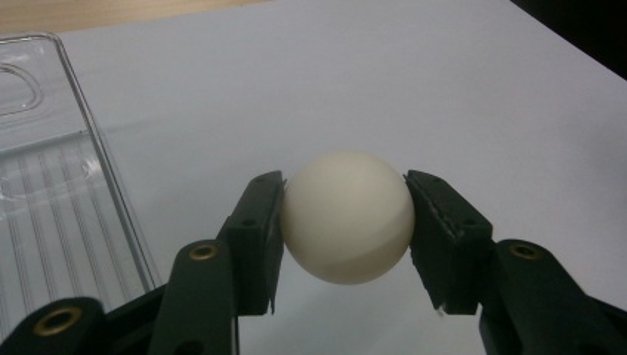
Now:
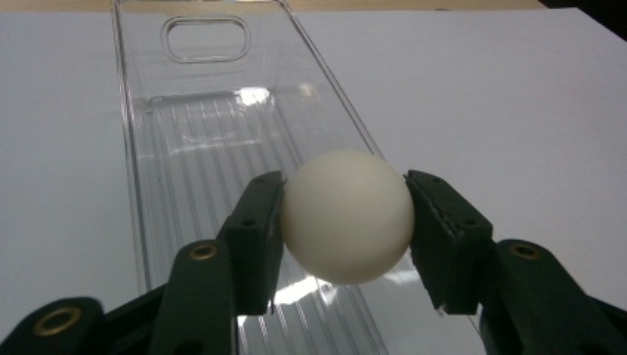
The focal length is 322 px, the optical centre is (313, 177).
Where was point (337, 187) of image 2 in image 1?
moved
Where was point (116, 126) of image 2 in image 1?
out of view
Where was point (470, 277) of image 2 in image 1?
on the gripper
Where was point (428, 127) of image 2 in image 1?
[293, 142]
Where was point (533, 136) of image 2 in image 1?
[412, 130]
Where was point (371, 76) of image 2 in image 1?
[231, 88]
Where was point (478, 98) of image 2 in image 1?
[355, 94]
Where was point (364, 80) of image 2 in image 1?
[221, 95]
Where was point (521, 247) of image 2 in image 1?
on the gripper
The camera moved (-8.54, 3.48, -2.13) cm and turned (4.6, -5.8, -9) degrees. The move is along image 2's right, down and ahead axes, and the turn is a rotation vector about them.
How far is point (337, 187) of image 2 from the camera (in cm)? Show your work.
Same point in image 1: it moved, so can't triangulate
Depth ~ 7.0 cm
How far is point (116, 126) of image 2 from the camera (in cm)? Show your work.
Same point in image 1: out of view, so can't triangulate
Depth ~ 21.2 cm
